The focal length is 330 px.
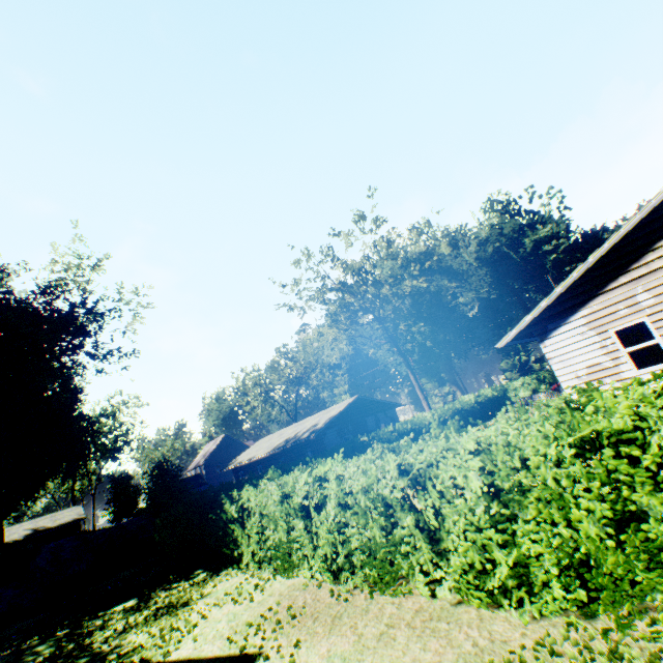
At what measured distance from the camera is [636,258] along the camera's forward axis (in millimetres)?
10539

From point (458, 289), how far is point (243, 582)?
190ft

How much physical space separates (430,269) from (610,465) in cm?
7050

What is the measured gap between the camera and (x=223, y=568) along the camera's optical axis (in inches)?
436

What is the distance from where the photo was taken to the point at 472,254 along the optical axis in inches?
2354

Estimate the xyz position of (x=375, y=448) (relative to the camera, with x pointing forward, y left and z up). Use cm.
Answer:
(863, -115, -303)

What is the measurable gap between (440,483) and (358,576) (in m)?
2.50

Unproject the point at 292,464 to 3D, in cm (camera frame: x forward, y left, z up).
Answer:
(1906, 223, -765)

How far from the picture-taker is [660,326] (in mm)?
10203

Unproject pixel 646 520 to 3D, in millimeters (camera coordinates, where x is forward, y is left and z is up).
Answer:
(3873, -3685, -2209)

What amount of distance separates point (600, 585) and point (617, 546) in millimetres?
567

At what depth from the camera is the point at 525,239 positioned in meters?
58.5

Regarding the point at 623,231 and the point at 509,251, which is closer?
the point at 623,231

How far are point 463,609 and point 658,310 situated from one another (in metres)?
10.8

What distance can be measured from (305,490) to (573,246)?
65.6 meters

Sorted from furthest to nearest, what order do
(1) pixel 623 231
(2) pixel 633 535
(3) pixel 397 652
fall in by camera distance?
(1) pixel 623 231, (3) pixel 397 652, (2) pixel 633 535

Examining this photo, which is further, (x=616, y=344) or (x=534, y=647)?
(x=616, y=344)

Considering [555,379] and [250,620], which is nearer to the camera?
[250,620]

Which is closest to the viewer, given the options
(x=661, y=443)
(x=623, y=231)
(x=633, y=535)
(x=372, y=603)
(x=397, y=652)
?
(x=661, y=443)

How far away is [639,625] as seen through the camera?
359 cm

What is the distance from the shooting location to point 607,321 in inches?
439

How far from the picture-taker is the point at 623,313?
10836 millimetres

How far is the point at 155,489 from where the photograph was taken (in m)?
21.2
